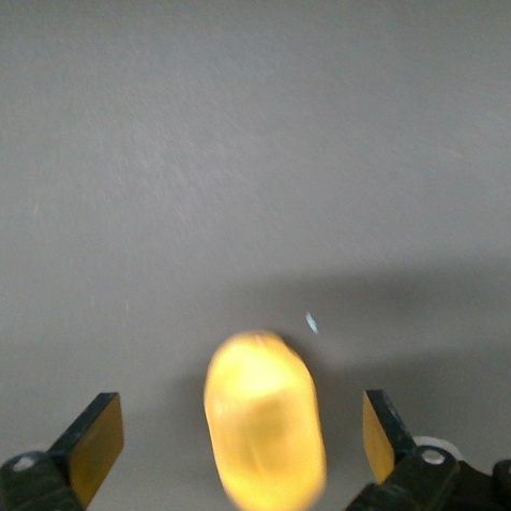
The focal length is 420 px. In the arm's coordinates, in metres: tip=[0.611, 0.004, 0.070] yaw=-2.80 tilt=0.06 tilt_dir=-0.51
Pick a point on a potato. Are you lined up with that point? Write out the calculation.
Potato: pixel (264, 424)
Spot straight below the gripper: (251, 389)
Offset right in the picture ≈ 0.006 m
Offset up in the picture ≈ -0.016 m
Picture right, in the arm's axes = (cos(yaw), sin(yaw)) = (cos(-2.80), sin(-2.80)) = (-0.942, -0.335)
Picture up, in the arm's axes = (-sin(yaw), cos(yaw)) = (0.335, -0.942)
Move = offset right · picture right + offset up · picture up = 0.006 · (-0.942, -0.335) + (-0.016) · (0.335, -0.942) = (-0.011, 0.013) m
Target = tip + move = (0.611, 0.004) + (-0.011, 0.013) = (0.600, 0.017) m
Distance to move = √((-0.011)² + 0.013²) = 0.017 m
Lined up (within 0.02 m)? 0.017 < 0.02, so yes
